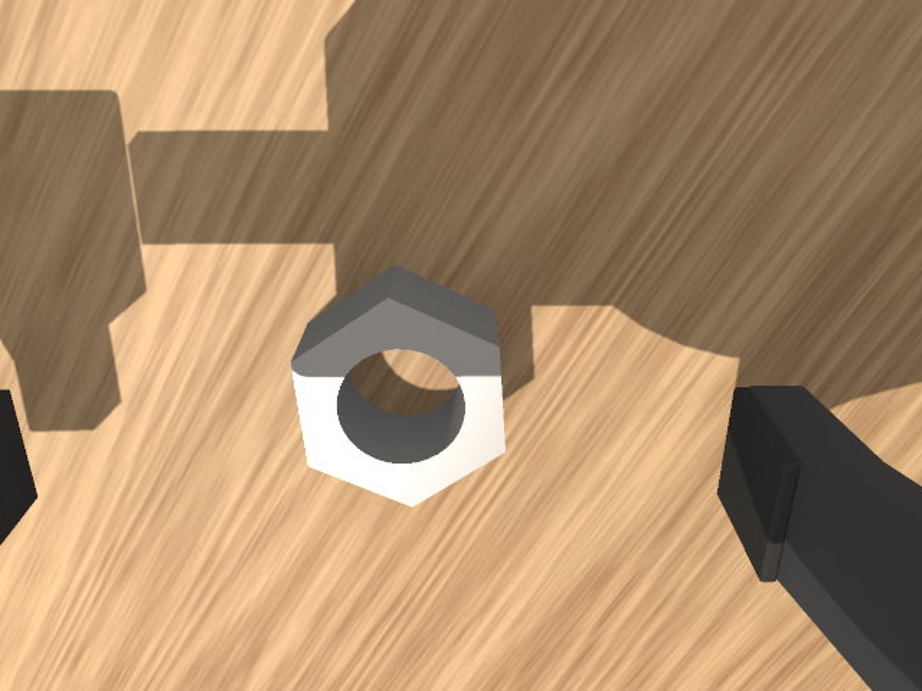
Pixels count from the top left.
Query: How far is the point at (224, 651) displaced vertically from the end effector's aim, in the end effector frame (cm)?
Result: From the hand camera's perspective, the point at (224, 651) is offset from the gripper centerline by 4.7cm down.
Query: Where does the nut sit laterally compared with the fingertips (cm)?
Result: The lateral offset of the nut from the gripper fingertips is 0.1cm to the right.
Query: how far till the fingertips are even with the point at (19, 277)
Report lengths in cm.
Result: Along the gripper's pointing direction, the point at (19, 277) lies ahead of the fingertips by 1.3cm.
Query: The point at (19, 277) on the left side of the tool?
Result: yes
Query: How far does the hand have to reach forward to get level with the point at (224, 651) (cm)?
Result: The forward distance from the fingertips along the gripper's axis to the point at (224, 651) is 1.0cm.
Query: Which way to the point at (224, 651) from the tool tip, left or right?
Result: To center on the point at (224, 651), the arm must translate left.
Query: Guess how far the nut is from the lens. Report lengths in cm.
Result: The distance between the lens and the nut is 11.2cm.
